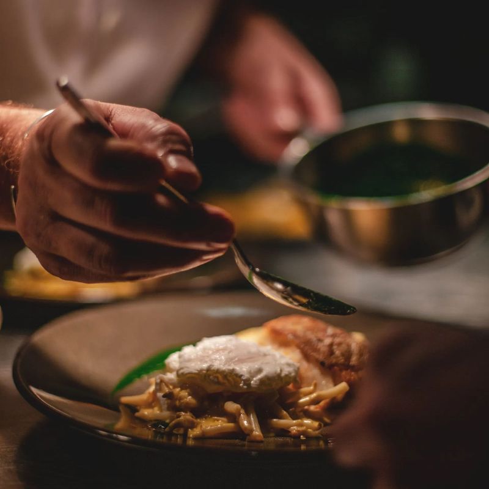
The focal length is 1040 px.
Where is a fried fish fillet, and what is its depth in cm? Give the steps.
Position in the image: (314, 348)
Edge pixels: (244, 330), (364, 365)
Apparent span = sqrt((364 - 244)^2 + (365 - 330)^2) = 125 px
True span: about 7.4 cm
Depth = focal length * true span / apparent span = 1040 * 7.4 / 125 = 61.6 cm
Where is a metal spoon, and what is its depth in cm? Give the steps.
Position in the image: (244, 264)
Edge pixels: (56, 84), (349, 313)
Apparent span = sqrt((349 - 56)^2 + (313 - 84)^2) = 372 px
True span: about 20.0 cm
Depth = focal length * true span / apparent span = 1040 * 20.0 / 372 = 55.9 cm
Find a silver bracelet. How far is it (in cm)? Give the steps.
Position in the image: (25, 137)
Edge pixels: (14, 217), (46, 111)
Apparent span = sqrt((46 - 14)^2 + (217 - 111)^2) = 111 px
True span: about 5.7 cm
Depth = focal length * true span / apparent span = 1040 * 5.7 / 111 = 53.4 cm
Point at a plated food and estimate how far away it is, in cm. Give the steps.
Position in the image: (253, 384)
Edge pixels: (121, 413), (367, 356)
Apparent span = sqrt((367 - 121)^2 + (413 - 356)^2) = 253 px
True span: about 14.0 cm
Depth = focal length * true span / apparent span = 1040 * 14.0 / 253 = 57.5 cm
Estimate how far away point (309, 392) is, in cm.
59.3
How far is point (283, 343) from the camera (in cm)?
62.2
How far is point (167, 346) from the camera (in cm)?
66.6
